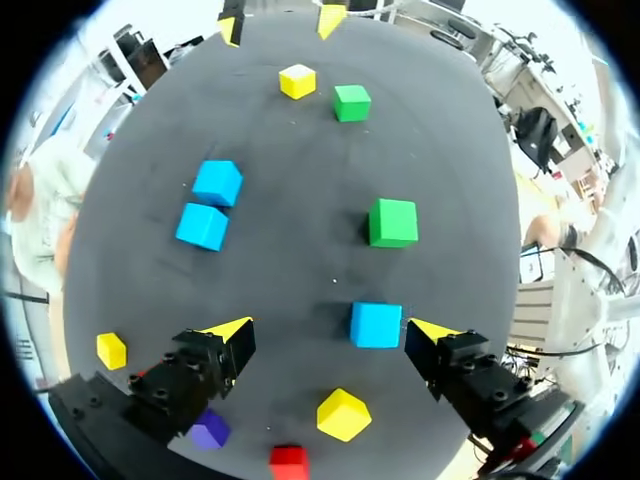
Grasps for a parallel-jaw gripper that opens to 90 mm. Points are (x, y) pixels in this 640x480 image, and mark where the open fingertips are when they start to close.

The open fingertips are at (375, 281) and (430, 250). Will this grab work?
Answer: No

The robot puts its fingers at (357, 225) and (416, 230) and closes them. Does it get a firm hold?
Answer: Yes

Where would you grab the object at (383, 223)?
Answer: [[351, 232], [421, 224]]

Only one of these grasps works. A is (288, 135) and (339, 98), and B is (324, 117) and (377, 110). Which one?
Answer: B

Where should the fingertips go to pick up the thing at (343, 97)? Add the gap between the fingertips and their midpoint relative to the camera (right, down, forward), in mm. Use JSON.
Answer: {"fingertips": [[325, 110], [373, 108]], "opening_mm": 54, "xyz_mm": [22, -148, 194]}

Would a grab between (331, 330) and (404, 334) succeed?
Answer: Yes

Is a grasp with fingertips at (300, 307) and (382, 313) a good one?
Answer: No

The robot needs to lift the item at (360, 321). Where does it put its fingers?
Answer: [[337, 319], [402, 321]]

